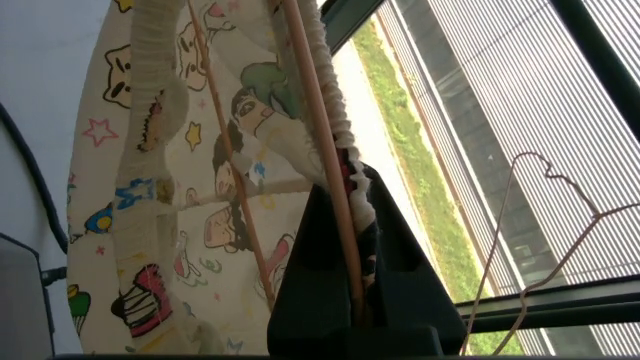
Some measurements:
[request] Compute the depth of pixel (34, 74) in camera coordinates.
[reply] 1.067 metres
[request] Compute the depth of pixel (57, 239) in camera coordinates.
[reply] 0.914 metres
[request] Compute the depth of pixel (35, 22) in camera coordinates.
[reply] 1.134 metres
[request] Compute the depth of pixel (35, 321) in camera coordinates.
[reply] 0.814 metres
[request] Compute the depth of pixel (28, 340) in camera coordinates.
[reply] 0.795 metres
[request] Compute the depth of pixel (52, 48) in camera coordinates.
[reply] 1.127 metres
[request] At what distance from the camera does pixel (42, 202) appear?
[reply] 0.934 metres
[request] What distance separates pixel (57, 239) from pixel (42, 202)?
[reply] 0.123 metres
